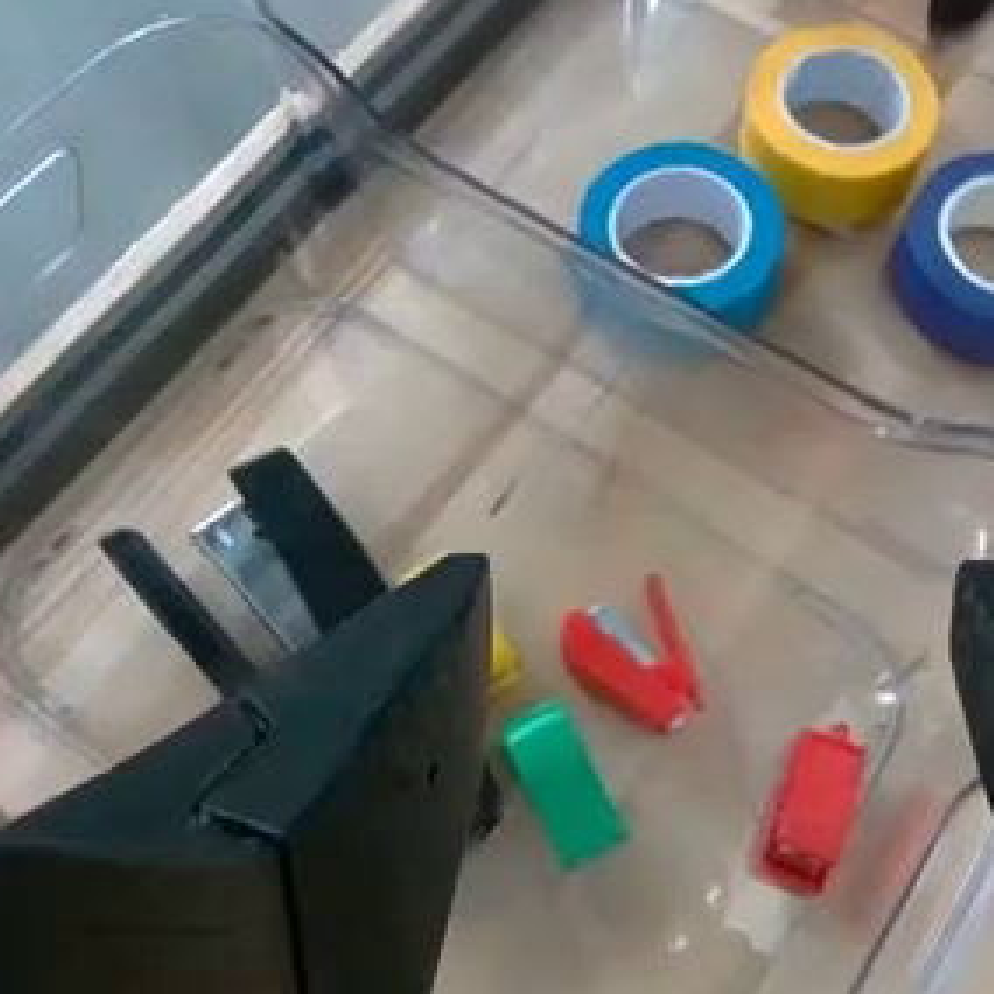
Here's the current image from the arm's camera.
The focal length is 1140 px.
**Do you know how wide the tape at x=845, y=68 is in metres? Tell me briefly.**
Roughly 0.060 metres.

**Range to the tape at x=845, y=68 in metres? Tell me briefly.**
That's 0.376 metres.

